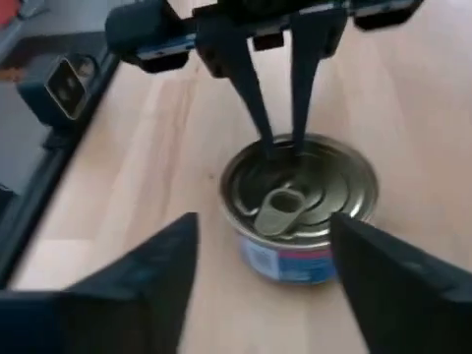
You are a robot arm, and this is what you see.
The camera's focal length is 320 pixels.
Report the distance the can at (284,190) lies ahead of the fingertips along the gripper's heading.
8.2 centimeters
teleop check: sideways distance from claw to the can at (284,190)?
2.0 centimeters right
